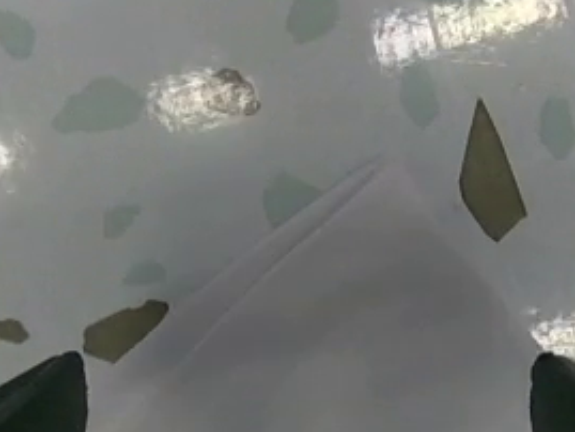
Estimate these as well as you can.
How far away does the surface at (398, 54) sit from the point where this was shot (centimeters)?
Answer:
Estimated at 16.1 centimeters.
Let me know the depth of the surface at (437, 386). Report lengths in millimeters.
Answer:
Estimated at 172 millimeters.
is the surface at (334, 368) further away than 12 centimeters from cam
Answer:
yes
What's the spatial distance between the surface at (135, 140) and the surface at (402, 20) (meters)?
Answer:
Straight line: 0.055 meters.
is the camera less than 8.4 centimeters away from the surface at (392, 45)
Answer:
no
